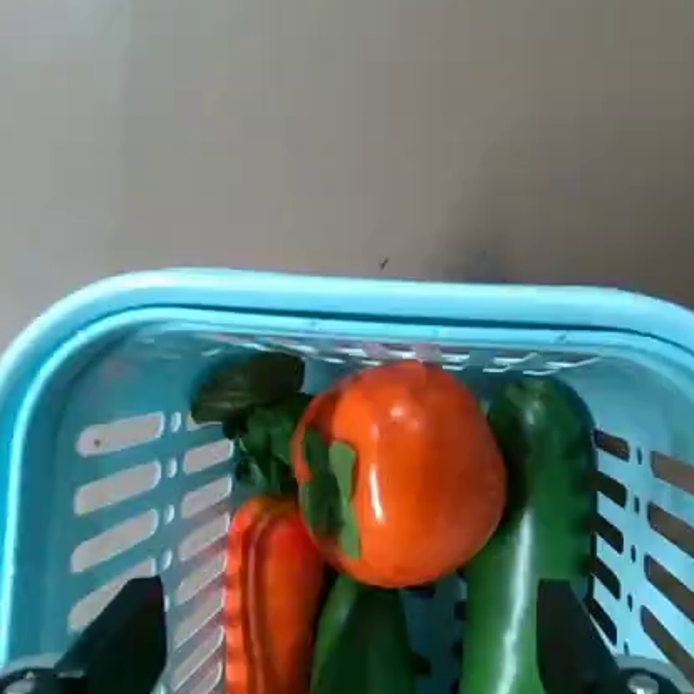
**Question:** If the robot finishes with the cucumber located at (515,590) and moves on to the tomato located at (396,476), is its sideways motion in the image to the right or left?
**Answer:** left

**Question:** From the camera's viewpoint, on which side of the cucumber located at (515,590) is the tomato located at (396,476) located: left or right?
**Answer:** left

